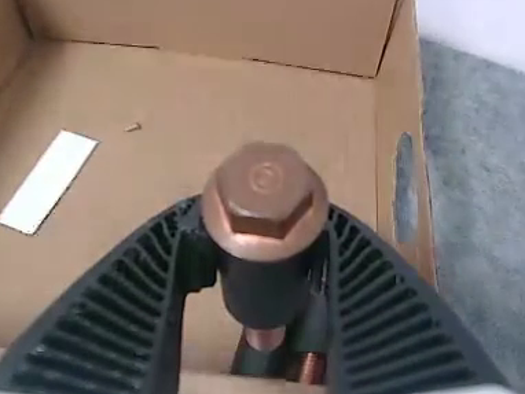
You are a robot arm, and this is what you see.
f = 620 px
Measured along its longest side, the white label is about 5.1 cm.
